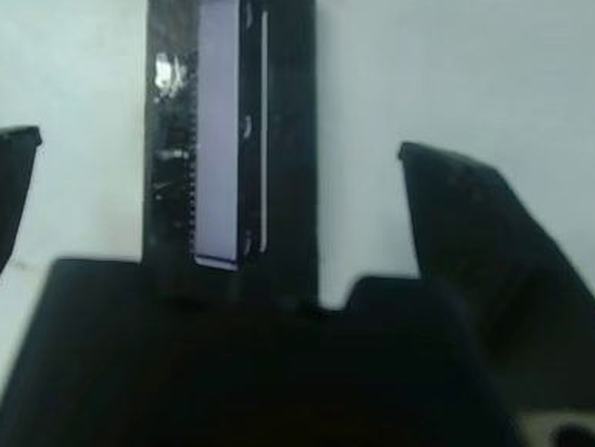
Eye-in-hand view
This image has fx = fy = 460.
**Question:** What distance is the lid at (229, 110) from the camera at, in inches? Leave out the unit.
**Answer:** 5.7

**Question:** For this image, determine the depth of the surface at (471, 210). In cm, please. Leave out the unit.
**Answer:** 9.4

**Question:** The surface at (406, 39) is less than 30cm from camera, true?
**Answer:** Yes

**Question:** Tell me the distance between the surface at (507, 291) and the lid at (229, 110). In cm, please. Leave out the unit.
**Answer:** 9.5

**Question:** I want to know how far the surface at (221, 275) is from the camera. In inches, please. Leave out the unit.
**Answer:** 5.6

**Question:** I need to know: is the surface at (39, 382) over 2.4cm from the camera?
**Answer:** Yes

